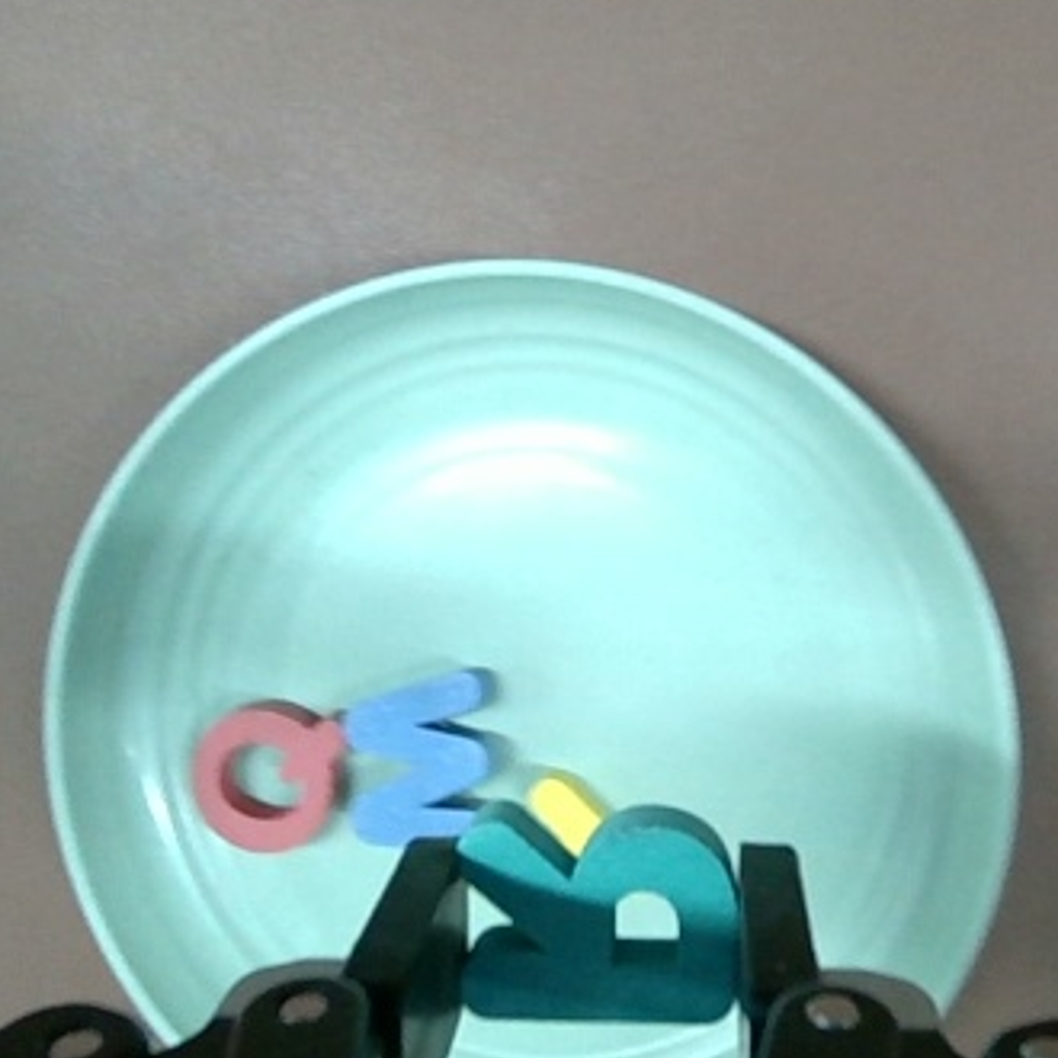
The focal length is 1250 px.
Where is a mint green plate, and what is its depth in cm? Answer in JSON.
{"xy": [700, 498], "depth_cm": 26.6}
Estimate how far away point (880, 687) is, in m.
0.262
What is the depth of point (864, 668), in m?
0.263
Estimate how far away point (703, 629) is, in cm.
26.9
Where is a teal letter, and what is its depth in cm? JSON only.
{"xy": [588, 908], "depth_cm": 14.3}
